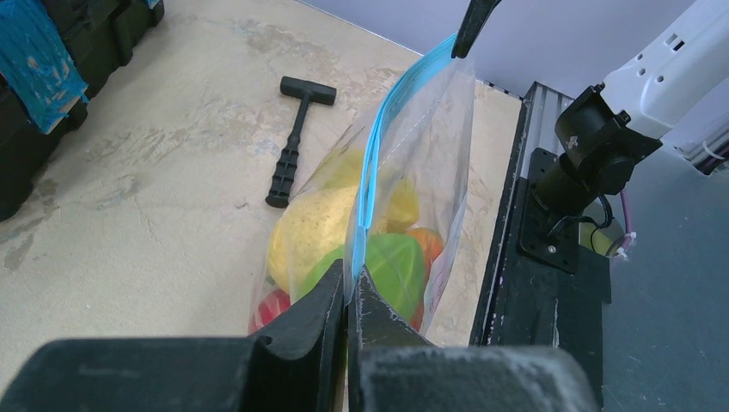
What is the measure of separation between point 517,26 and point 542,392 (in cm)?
70.3

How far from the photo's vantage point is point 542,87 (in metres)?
0.666

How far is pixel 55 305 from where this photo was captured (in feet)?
0.918

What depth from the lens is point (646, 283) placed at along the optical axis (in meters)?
0.428

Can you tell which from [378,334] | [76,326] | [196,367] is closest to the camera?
[196,367]

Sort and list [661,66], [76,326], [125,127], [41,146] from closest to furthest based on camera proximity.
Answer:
[76,326]
[661,66]
[41,146]
[125,127]

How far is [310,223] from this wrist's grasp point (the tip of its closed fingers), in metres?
0.081

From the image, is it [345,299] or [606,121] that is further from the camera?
[606,121]

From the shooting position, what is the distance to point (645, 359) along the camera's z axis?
36.4 cm

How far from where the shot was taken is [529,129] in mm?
574

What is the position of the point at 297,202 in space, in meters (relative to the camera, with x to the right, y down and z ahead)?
(-0.047, -0.003, 0.241)

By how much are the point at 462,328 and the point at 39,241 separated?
0.375 meters

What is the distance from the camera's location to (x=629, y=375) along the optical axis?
0.350 metres

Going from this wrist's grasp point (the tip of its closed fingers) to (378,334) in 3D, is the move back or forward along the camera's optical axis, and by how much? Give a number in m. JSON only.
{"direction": "back", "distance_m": 0.071}

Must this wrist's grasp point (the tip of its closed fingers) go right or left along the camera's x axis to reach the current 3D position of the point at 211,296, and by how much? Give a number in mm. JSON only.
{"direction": "left", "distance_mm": 126}

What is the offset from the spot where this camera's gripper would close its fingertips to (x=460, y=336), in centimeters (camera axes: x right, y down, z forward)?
(9.2, 9.5, 19.5)

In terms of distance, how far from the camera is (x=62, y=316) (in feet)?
0.908

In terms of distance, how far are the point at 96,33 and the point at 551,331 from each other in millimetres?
550

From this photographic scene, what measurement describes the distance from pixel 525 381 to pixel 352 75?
0.569 meters

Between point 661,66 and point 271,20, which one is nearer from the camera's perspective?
point 661,66

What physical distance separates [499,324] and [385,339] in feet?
1.044

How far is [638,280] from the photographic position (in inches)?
16.83

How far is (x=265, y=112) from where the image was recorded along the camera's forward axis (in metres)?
0.463

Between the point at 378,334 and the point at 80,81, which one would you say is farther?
the point at 80,81

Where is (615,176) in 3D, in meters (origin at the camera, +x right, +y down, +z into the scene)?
(0.246, -0.031, 0.368)

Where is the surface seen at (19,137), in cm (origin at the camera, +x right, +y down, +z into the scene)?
(-27.8, -5.5, 29.2)

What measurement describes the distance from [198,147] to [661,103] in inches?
17.72
